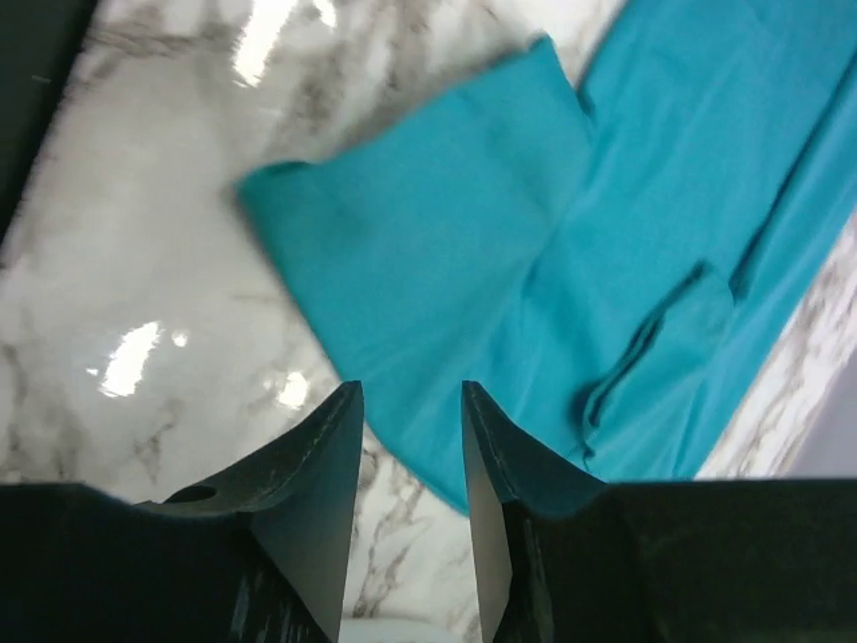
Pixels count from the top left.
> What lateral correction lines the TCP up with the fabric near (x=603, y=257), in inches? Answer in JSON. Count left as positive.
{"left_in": -3.9}
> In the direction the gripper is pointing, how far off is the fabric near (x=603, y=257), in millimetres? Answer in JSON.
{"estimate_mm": 127}
